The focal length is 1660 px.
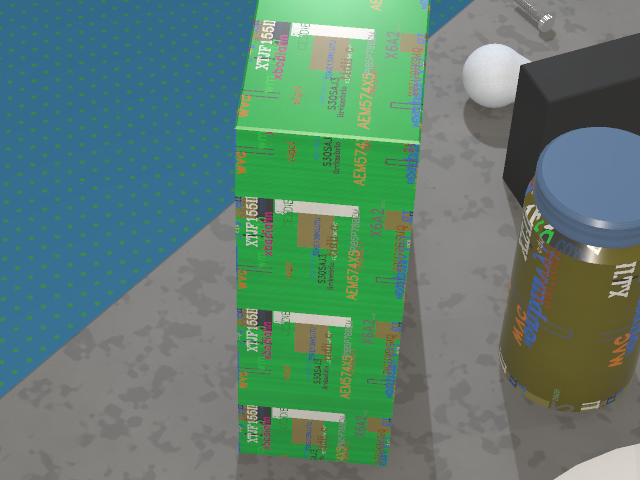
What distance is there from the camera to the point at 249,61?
58.9 centimetres

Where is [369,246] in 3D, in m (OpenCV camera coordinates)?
(0.018, 0.002, 0.606)

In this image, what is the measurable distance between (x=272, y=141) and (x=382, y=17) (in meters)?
0.072

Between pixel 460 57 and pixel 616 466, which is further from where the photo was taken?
pixel 460 57

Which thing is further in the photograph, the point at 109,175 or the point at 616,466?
the point at 109,175

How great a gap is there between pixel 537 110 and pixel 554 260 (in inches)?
4.91

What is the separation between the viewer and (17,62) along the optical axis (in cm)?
189.5

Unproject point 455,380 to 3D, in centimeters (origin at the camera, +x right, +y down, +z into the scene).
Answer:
(6.1, 6.3, 74.2)

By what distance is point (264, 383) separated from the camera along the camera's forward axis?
67.3cm

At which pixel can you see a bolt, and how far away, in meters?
(543, 20), 0.895 meters

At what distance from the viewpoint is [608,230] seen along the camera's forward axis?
64.0cm

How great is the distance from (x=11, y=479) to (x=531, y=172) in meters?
0.281

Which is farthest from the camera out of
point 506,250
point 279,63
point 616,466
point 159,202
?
point 159,202

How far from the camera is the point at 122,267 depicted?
1694 millimetres

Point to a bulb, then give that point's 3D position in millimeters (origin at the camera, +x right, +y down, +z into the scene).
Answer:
(492, 75), at (87, -83, 836)

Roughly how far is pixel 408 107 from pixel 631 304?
0.156 m

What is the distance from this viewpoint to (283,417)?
0.690 metres

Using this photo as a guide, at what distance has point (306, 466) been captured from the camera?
0.709 m

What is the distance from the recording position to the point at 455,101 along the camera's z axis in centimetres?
86.3
